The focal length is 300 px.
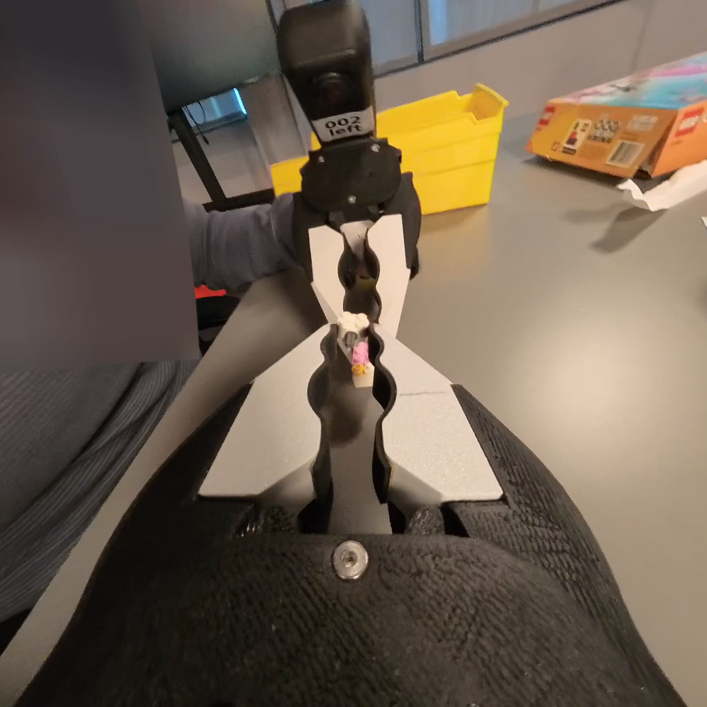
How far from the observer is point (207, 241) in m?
0.364

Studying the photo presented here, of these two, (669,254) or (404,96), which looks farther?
(404,96)

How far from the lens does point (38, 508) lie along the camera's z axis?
21.0 cm

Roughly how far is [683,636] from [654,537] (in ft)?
0.103

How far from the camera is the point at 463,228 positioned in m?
0.356

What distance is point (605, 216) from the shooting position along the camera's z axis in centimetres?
29.9

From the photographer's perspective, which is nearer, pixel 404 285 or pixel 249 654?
pixel 249 654

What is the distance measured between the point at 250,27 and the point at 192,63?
0.949ft

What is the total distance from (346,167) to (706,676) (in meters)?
0.291

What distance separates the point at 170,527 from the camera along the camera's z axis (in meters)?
0.058

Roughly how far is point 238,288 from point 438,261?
0.257m

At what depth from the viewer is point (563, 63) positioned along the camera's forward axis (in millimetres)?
2108

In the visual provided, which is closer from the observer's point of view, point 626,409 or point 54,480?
point 626,409

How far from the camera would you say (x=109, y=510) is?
0.641ft

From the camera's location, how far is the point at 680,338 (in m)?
0.184

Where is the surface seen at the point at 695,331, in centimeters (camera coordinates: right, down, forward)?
(21.3, -1.4, 18.5)

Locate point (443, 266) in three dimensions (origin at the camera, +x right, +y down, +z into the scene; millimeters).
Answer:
(93, -90, 306)

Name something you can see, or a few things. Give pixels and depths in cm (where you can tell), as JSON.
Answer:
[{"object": "yellow bin", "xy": [451, 153], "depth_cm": 34.3}, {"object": "orange toy box", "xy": [612, 130], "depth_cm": 33.8}, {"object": "pink assembly", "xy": [361, 354]}, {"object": "white round brick", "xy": [354, 321], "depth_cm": 14.7}]
